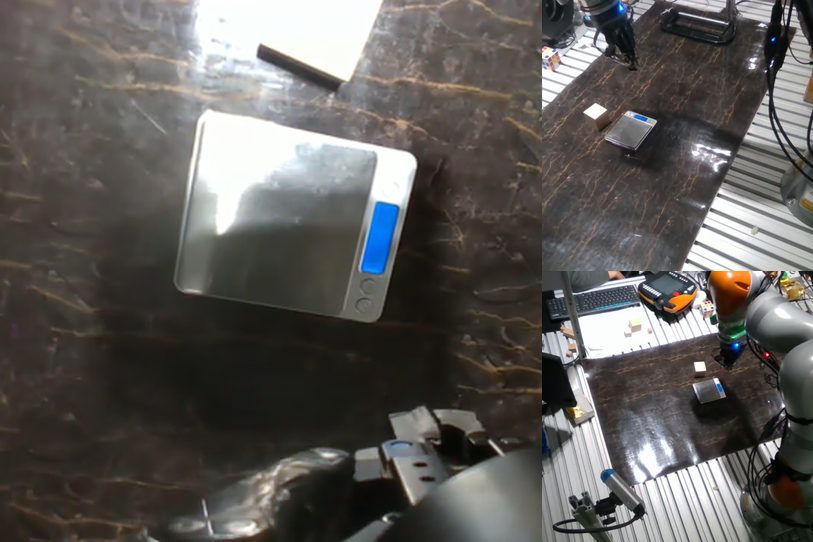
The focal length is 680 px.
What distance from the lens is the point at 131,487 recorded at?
447mm

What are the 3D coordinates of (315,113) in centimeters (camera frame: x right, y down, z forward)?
(2.6, -9.0, 39.1)

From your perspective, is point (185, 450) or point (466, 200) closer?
point (466, 200)

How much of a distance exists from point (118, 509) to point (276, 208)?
0.224m

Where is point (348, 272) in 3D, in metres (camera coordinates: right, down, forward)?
(0.047, 0.001, 0.409)

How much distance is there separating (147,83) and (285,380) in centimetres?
19.5

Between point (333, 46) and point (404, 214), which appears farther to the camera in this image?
point (404, 214)

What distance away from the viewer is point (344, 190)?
15.59 inches

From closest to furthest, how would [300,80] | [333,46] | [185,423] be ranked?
[333,46]
[300,80]
[185,423]

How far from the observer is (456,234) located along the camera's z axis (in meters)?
0.412

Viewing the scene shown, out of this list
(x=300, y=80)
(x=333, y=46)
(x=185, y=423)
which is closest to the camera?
(x=333, y=46)

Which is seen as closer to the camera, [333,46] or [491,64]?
[333,46]

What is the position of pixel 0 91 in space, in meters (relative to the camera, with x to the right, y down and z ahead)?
(-0.146, -0.098, 0.383)

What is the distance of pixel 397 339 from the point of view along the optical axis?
0.428 m

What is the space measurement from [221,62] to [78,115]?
8.4cm

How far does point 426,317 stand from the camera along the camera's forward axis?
425mm

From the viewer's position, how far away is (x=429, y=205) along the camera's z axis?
0.406 meters

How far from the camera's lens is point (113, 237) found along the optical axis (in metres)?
0.405

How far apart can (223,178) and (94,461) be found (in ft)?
0.654

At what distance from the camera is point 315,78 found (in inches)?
15.18

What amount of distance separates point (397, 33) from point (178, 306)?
0.204m

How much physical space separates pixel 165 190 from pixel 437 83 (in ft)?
0.553

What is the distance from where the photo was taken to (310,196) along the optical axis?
0.397 m
